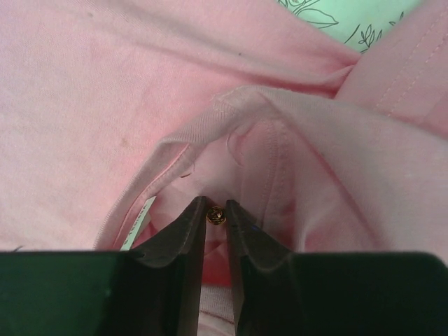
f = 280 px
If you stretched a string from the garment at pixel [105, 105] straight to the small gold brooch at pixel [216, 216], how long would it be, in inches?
About 3.3 inches, straight-line.

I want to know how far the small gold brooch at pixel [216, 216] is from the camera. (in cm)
15.2 centimeters or so.

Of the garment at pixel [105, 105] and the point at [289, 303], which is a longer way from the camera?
My answer is the garment at pixel [105, 105].

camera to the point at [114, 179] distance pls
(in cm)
Roughly 15.6 centimeters.

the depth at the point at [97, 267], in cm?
I'd say 3.3 centimeters.

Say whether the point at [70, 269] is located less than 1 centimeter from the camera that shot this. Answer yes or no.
no

